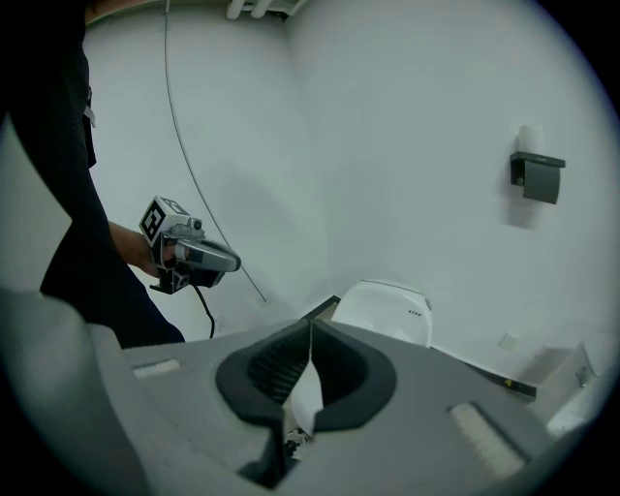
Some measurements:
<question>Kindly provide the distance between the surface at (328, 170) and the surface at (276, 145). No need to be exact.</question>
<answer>374mm</answer>
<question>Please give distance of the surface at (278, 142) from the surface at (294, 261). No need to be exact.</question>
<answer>811mm</answer>
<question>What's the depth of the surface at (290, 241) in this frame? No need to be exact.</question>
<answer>1005mm</answer>
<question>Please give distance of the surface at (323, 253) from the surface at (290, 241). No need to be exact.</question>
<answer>343mm</answer>
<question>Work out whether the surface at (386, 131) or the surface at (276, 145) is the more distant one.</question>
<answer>the surface at (276, 145)</answer>
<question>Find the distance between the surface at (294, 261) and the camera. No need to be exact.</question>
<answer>1062mm</answer>
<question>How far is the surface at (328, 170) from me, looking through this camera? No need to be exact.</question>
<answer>916mm</answer>
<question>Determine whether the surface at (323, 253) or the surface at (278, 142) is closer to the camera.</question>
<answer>the surface at (278, 142)</answer>
